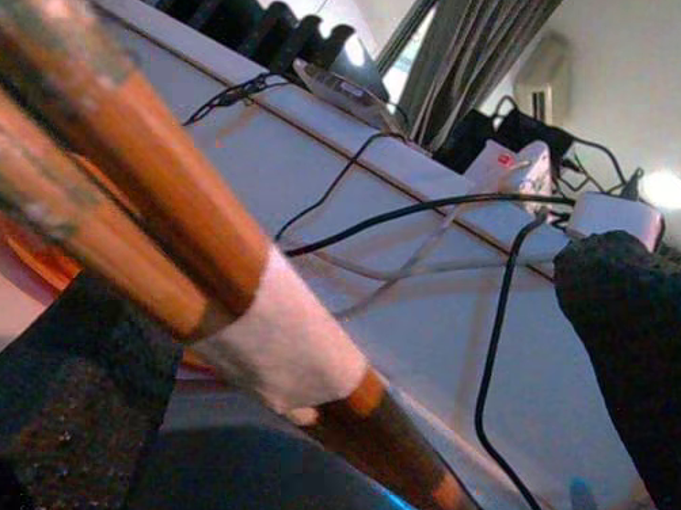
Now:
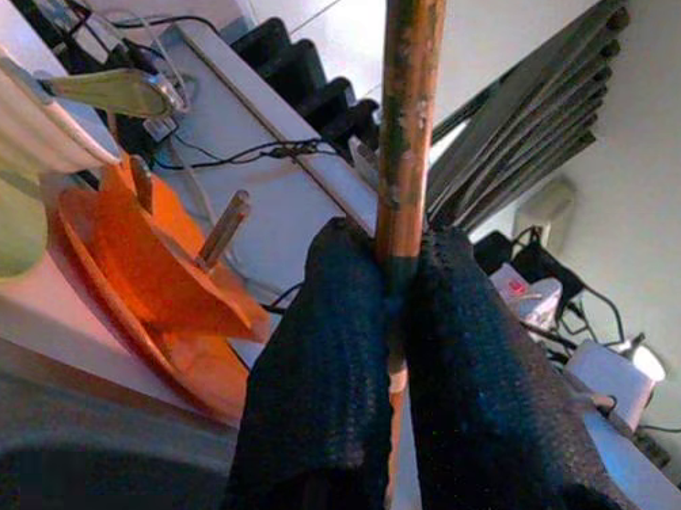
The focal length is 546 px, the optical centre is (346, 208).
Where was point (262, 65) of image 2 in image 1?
[193, 16]
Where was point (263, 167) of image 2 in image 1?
[221, 119]
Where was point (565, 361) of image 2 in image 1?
[567, 219]
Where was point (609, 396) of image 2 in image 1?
hidden
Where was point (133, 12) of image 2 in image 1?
hidden
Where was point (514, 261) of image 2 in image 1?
[498, 134]
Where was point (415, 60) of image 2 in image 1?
moved
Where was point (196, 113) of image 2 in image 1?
hidden
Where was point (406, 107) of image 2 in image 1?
moved
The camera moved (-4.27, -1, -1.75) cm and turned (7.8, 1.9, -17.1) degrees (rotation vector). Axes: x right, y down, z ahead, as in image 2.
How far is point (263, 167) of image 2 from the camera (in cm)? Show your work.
In image 1: (221, 119)
Lens distortion: small
Corrected for the turn = (221, 119) rotated by (-7.8, -1.9, 17.1) degrees = (225, 158)
Shift in x = 225 - 263 = -38 px
Pixels from centre = 225 - 346 = -121 px
Depth = (focal length * move right - pixels from centre * move ahead) / shift = (546 * (-4.27) - (-121) * (-1.75)) / (-38) = (-2331.42 - 211.75) / (-38) = -2543.17 / (-38) = 66.9 cm
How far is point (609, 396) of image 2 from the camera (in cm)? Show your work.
In image 1: hidden, so can't triangulate
Estimated depth: about 44.3 cm
